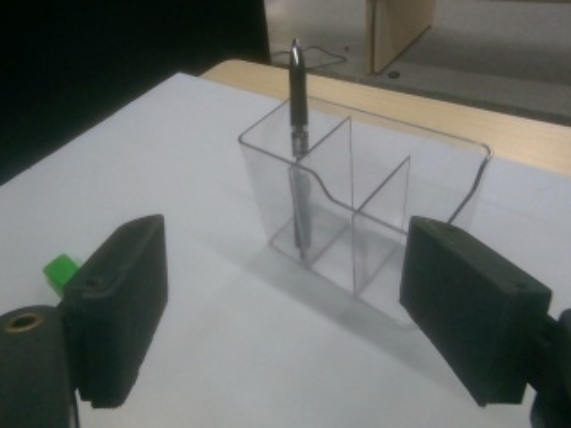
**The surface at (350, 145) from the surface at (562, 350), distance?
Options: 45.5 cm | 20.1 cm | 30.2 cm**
20.1 cm

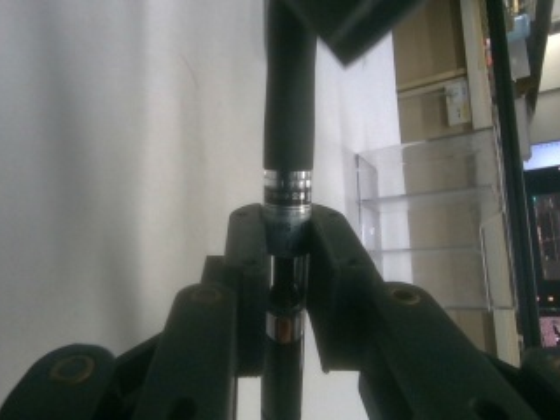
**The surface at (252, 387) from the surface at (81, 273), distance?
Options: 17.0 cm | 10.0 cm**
10.0 cm

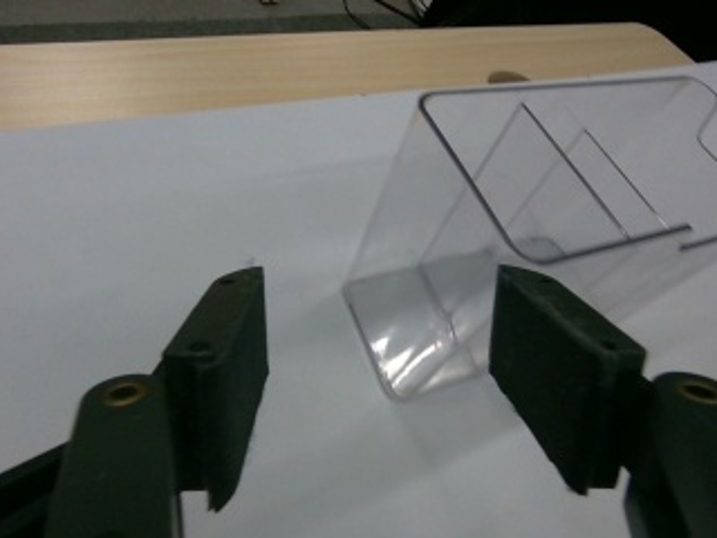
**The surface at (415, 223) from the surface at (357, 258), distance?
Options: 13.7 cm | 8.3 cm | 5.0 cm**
5.0 cm

